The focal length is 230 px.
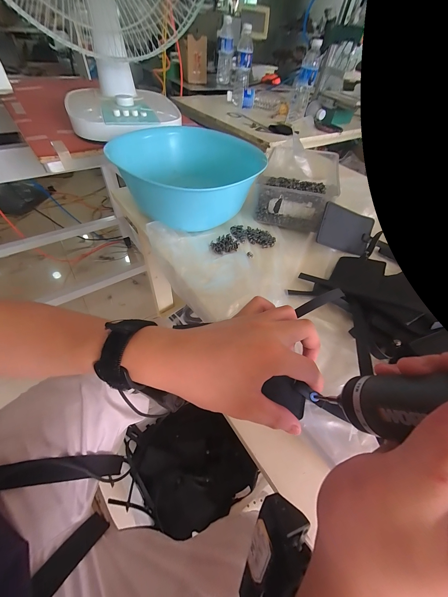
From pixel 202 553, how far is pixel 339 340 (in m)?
0.36

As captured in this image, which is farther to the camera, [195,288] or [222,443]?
[222,443]

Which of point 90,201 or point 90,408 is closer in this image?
point 90,408

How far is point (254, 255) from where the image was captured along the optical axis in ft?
1.14

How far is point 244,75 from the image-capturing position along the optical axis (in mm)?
891

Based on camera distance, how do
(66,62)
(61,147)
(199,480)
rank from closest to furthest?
1. (61,147)
2. (199,480)
3. (66,62)

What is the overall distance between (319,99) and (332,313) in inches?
40.62

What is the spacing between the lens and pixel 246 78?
2.978ft

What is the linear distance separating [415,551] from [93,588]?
1.291 ft

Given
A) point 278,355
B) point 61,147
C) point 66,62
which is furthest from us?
point 66,62

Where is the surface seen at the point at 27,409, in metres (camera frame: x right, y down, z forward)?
(-0.307, 0.174, 0.353)

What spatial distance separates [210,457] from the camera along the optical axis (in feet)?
2.01

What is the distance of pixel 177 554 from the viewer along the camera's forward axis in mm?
318

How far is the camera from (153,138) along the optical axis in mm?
409

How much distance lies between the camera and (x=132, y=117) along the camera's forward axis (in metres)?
0.47

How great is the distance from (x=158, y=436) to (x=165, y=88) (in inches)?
62.00

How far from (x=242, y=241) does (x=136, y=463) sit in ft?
2.12

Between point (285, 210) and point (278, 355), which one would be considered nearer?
point (278, 355)

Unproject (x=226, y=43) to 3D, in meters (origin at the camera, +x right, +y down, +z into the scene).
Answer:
(0.011, -1.137, 1.007)

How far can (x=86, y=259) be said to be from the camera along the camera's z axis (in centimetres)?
137.3

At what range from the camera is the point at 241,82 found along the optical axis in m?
0.91

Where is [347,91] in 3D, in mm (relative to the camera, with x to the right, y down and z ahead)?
(462, -774, 842)

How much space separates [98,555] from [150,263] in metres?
0.50
